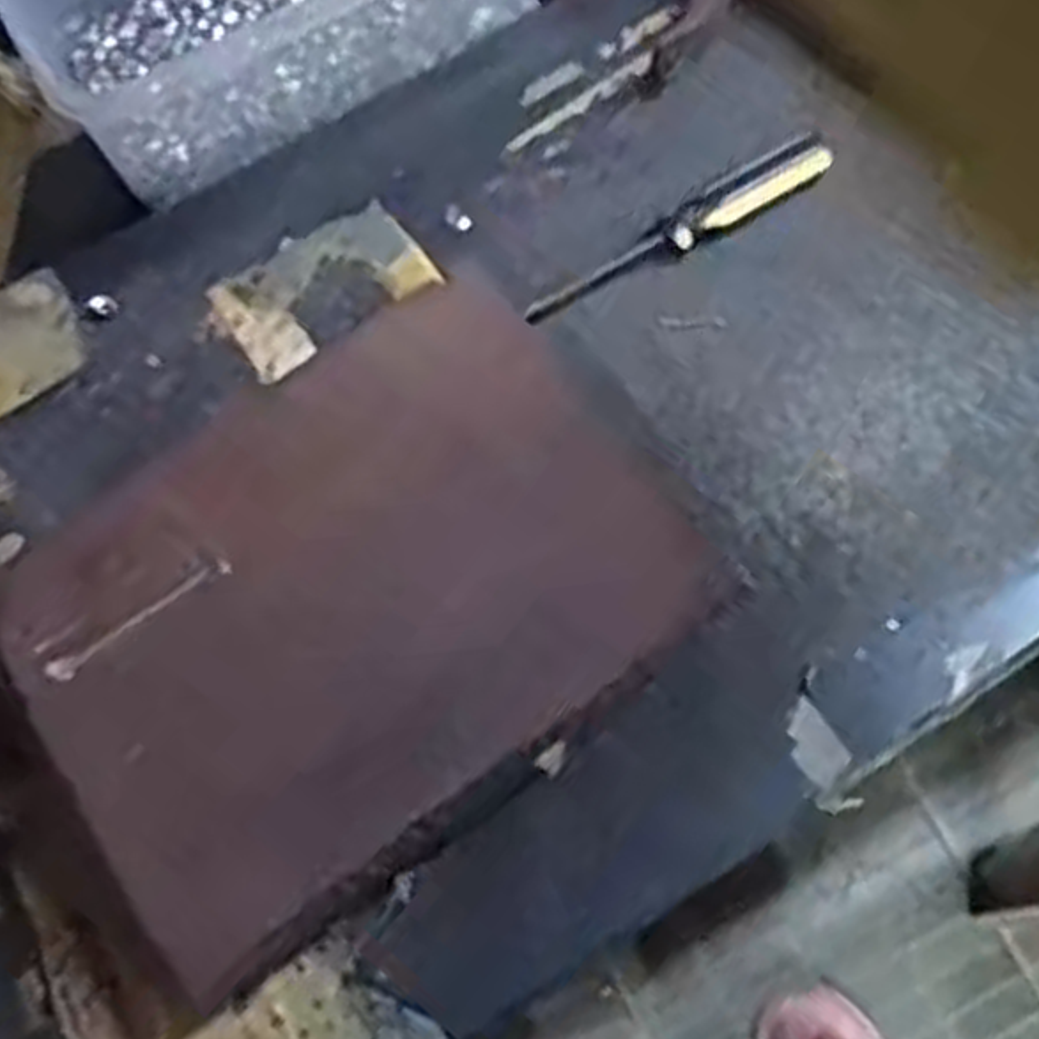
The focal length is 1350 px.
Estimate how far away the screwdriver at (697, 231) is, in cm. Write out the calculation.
Opposite edges: (525, 320), (829, 147)
Physical size parallel to the image plane ≈ 12.4 cm
Size in pixels = √((829 − 525)² + (320 − 147)²) = 350 px
Depth = focal length × physical size / size in pixels = 1350 × 12.4 / 350 = 47.8 cm
